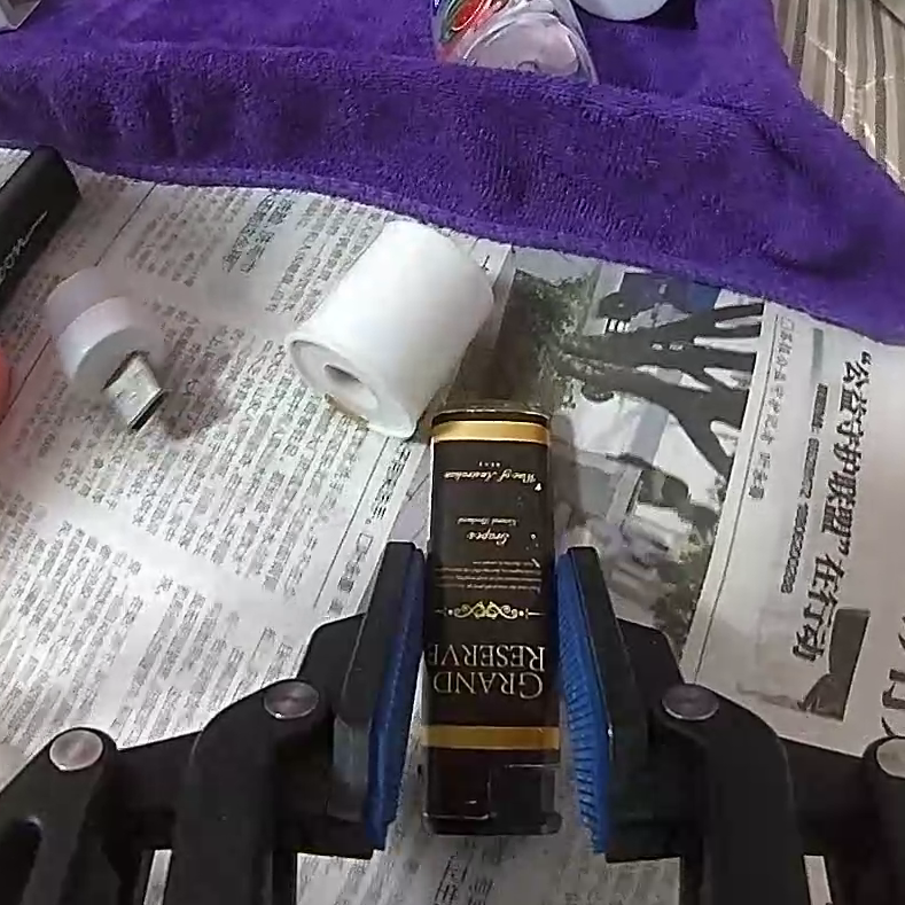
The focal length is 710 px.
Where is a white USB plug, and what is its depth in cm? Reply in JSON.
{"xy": [106, 342], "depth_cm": 12.4}
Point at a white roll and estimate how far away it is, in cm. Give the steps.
Pixel: (390, 325)
Edge pixels: (339, 280), (459, 366)
Size in the image = sqrt((459 - 339)^2 + (366 - 280)^2) = 148 px
Real size ≈ 2.6 cm
Distance from the camera = focal length * real size / size in the image = 710 * 2.6 / 148 = 12.5 cm
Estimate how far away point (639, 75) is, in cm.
18.2
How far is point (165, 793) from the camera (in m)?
0.066
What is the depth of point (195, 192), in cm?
16.7
